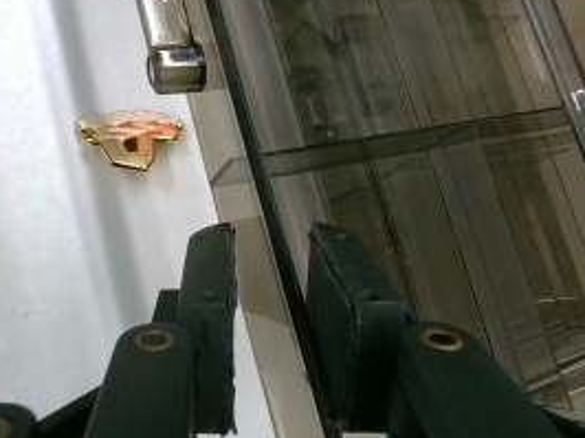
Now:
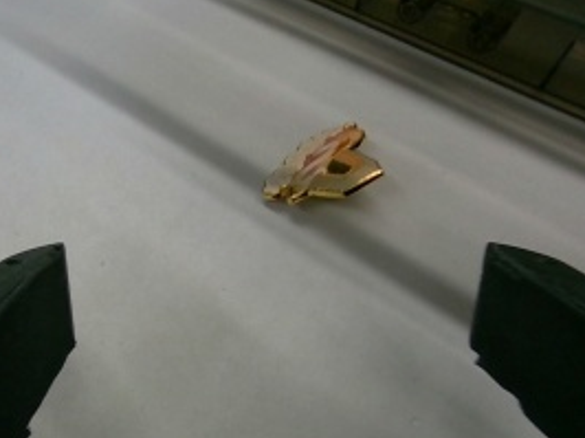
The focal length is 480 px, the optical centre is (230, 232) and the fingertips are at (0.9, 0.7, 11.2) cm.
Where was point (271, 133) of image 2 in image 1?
[130, 87]
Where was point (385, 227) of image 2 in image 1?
[134, 205]
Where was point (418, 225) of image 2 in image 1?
[156, 219]
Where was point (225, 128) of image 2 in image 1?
[103, 58]
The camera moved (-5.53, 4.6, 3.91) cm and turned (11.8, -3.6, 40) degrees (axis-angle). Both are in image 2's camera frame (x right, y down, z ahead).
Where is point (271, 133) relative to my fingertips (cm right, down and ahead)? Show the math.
In image 1: (130, 87)
Lens distortion: small
With the camera's turn undone = (130, 87) rotated by (-11.8, 3.6, -40) degrees = (126, 267)
Disparity in x = 126 − 271 = -145 px
Pixels from centre = 126 − 230 = -104 px
Depth = (focal length × move right − pixels from centre × move ahead) / disparity = (480 × (-5.53) − (-104) × 3.91) / (-145) = (-2654.4 − (-406.64)) / (-145) = -2247.76 / (-145) = 15.5 cm
Right of the camera = (x − centre x) × depth / focal length = (271 − 230) × 15.5 / 480 = 1.3 cm
Down from the camera = (y − centre y) × depth / focal length = (133 − 232) × 15.5 / 480 = -3.2 cm
From the fingertips = (right, down, depth) − fingertips = (1.3, -3.2, 15.5) − (0.9, 0.7, 11.2) = (0.4, -3.9, 4.3) cm
Between the fingers? no
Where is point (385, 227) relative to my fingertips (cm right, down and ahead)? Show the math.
In image 1: (134, 205)
Lens distortion: small
With the camera's turn undone = (134, 205) rotated by (-11.8, 3.6, -40) degrees = (200, 355)
Disparity in x = 200 − 385 = -185 px
Pixels from centre = 200 − 230 = -30 px
Depth = (focal length × move right − pixels from centre × move ahead) / disparity = (480 × (-5.53) − (-30) × 3.91) / (-185) = (-2654.4 − (-117.3)) / (-185) = -2537.1 / (-185) = 13.7 cm
Right of the camera = (x − centre x) × depth / focal length = (385 − 230) × 13.7 / 480 = 4.4 cm
Down from the camera = (y − centre y) × depth / focal length = (227 − 232) × 13.7 / 480 = -0.1 cm
From the fingertips = (right, down, depth) − fingertips = (4.4, -0.1, 13.7) − (0.9, 0.7, 11.2) = (3.5, -0.8, 2.5) cm
Between the fingers? no
